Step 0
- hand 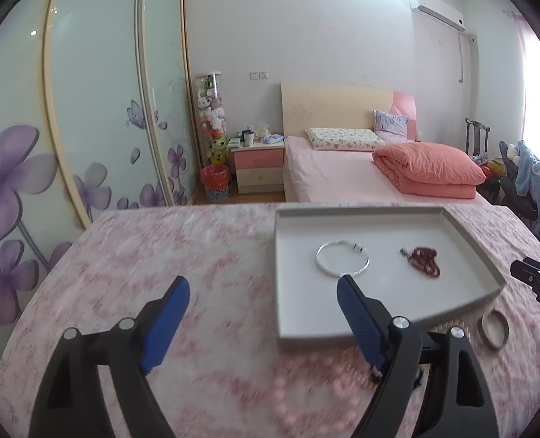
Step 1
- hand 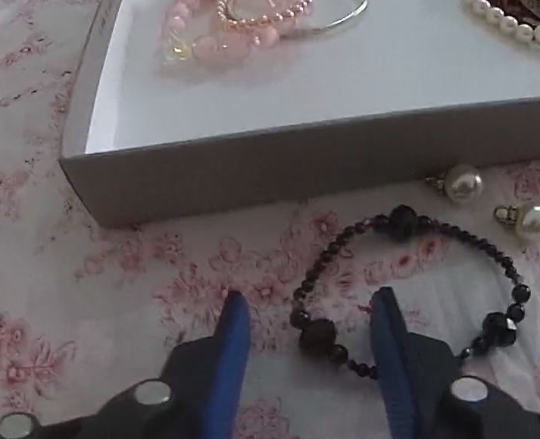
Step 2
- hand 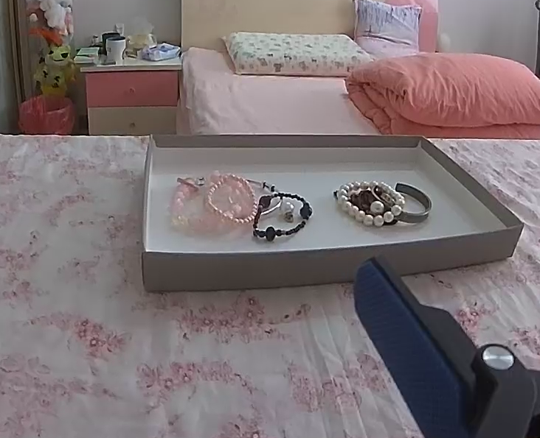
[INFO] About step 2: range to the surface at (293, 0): 2.11 meters.
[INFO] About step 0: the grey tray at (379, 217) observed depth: 0.33 meters.
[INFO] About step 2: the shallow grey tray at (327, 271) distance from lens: 0.32 meters.
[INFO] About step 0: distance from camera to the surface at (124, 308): 0.21 meters.
